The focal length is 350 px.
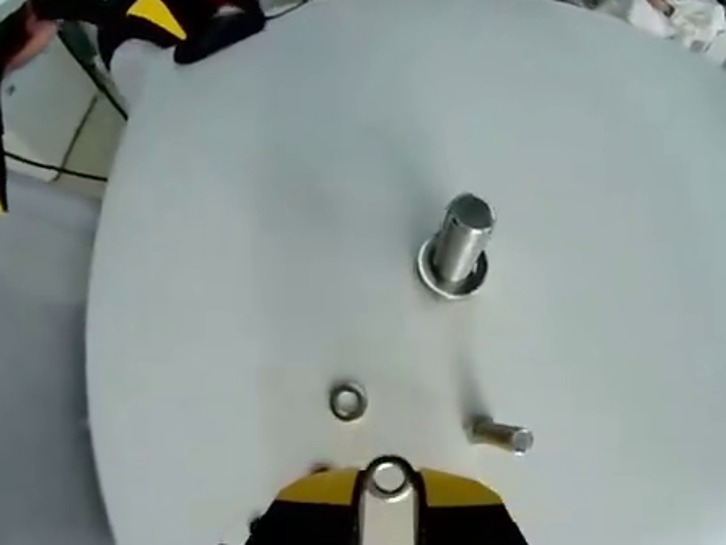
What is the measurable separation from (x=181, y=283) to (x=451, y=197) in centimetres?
17.4

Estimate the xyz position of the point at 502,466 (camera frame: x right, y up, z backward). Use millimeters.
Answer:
(70, -95, -144)

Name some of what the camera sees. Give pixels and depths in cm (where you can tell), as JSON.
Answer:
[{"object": "washer", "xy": [391, 474]}, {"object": "small bolt", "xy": [502, 436], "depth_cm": 11.1}, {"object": "large bolt", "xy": [459, 243], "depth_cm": 13.2}]

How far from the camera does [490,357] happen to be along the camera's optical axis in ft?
0.544

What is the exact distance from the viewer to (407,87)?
9.70 inches

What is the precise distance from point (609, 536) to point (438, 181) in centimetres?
24.4

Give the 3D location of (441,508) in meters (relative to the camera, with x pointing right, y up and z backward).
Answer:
(0.021, -0.062, -0.074)

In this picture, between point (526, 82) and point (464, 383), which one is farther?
point (526, 82)

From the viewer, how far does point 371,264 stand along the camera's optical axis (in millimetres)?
190

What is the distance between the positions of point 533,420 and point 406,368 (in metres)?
0.073

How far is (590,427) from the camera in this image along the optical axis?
0.145m

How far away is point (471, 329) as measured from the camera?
0.172 meters

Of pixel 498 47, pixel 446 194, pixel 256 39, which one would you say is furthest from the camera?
pixel 256 39

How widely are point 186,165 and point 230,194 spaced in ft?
0.194

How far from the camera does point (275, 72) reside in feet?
0.882

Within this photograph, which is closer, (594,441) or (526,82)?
(594,441)

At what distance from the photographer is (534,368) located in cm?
16.1

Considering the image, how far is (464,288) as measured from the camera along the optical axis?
0.532 feet
